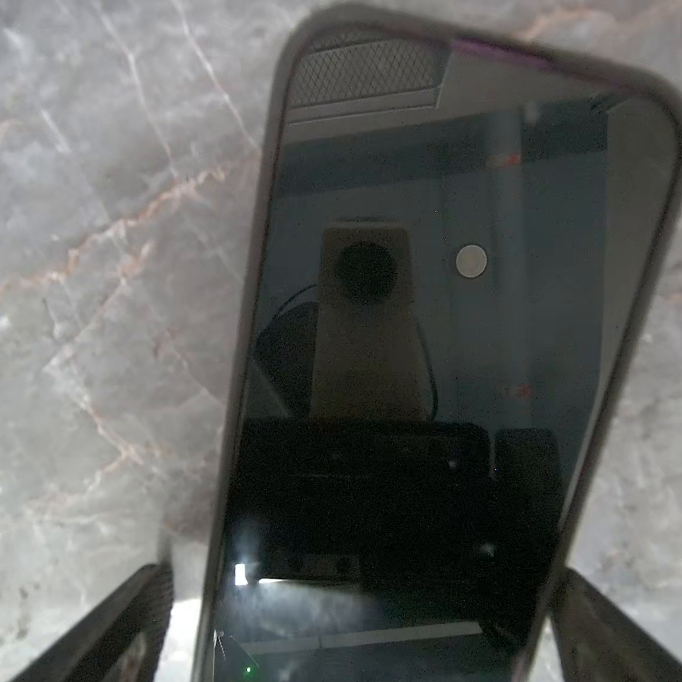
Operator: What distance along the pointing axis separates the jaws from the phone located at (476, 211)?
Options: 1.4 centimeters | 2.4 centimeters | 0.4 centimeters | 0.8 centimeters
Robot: 2.4 centimeters
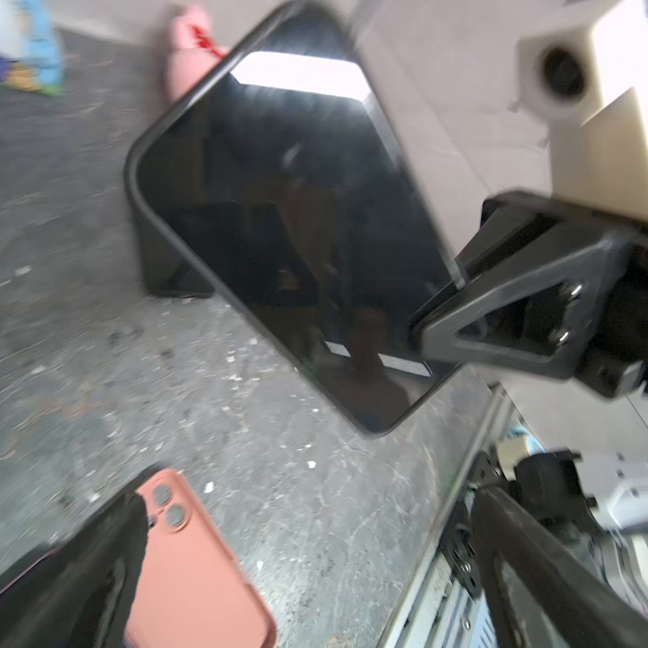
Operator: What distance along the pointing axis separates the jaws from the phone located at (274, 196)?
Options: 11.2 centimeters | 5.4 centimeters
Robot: 5.4 centimeters
